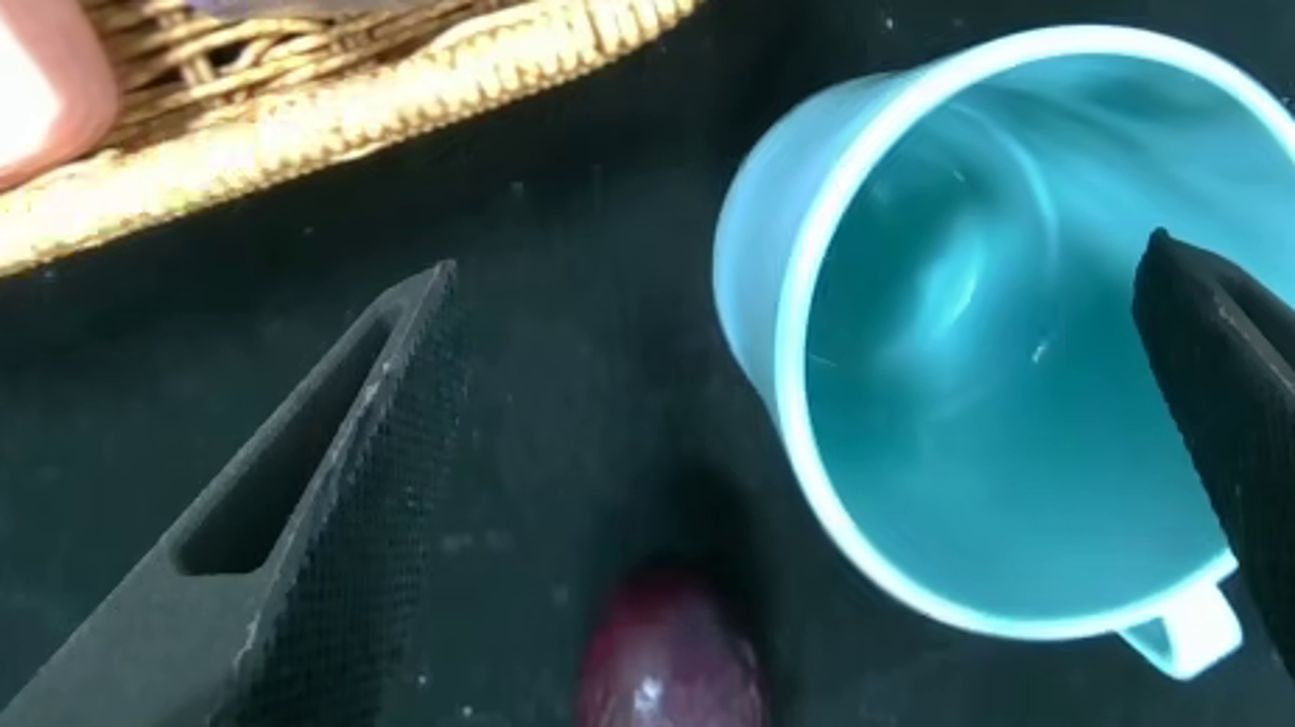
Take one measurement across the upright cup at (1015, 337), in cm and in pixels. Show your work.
Real span: about 7.6 cm
Edge pixels: (910, 604), (1138, 29)
Span in the image = sqrt((1138 - 910)^2 + (604 - 29)^2) = 619 px
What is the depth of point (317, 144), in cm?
12.1
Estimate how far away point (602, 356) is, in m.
0.20
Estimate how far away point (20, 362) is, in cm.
17.8
